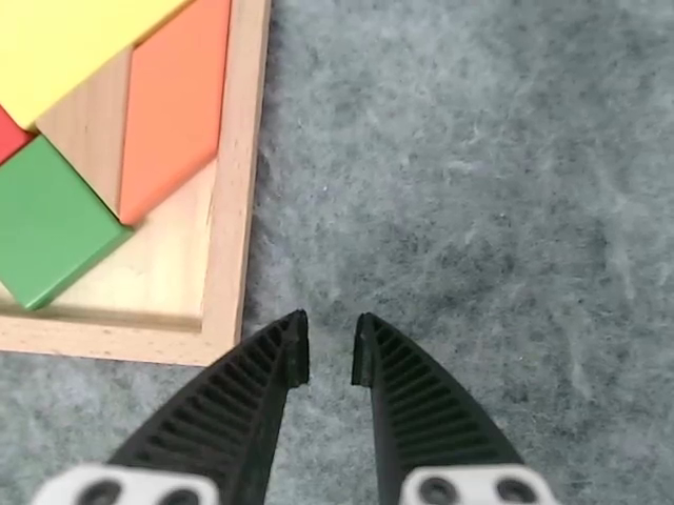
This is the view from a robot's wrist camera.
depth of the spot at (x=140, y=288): 15 cm.
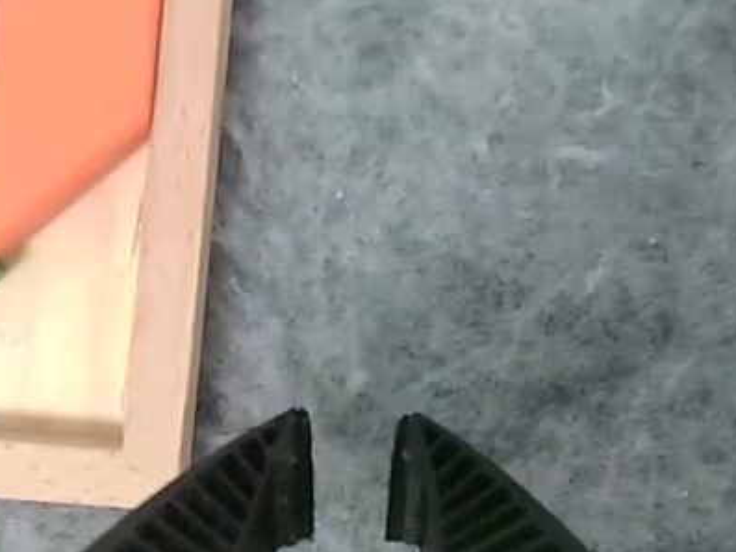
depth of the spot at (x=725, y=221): 15 cm.
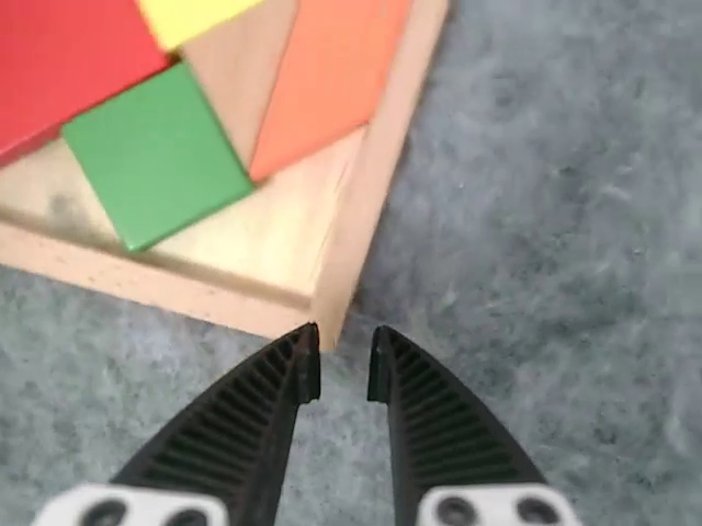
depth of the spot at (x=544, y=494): 8 cm.
